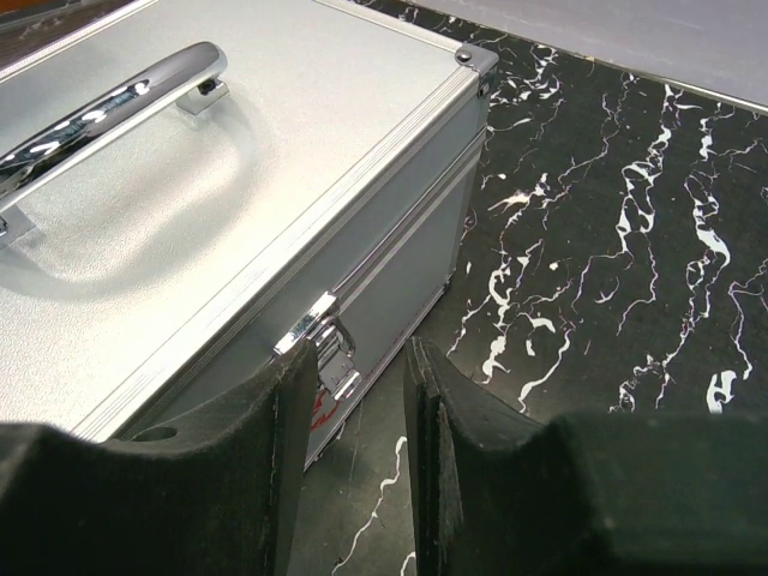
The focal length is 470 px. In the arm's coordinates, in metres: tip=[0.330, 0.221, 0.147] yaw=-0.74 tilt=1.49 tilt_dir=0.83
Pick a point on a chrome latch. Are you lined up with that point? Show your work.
Chrome latch: at (323, 342)
Spot straight below the gripper: (372, 459)
Gap right in the image ~ -0.013 m
Gap up in the image ~ 0.006 m
Image right, in the arm's axes = (cos(yaw), sin(yaw)) = (cos(-0.74), sin(-0.74)) = (0.738, -0.674)
Image up, in the arm's axes = (-sin(yaw), cos(yaw)) = (0.674, 0.738)
Move = gap right * image right + gap up * image up = -0.013 * (0.738, -0.674) + 0.006 * (0.674, 0.738) = (-0.006, 0.013) m
Goal = tip + move = (0.330, 0.221) + (-0.006, 0.013) = (0.324, 0.234) m
Length of the move = sqrt((-0.006)**2 + 0.013**2) = 0.014 m
Lined up (within 0.02 m)? 0.014 < 0.02, so yes
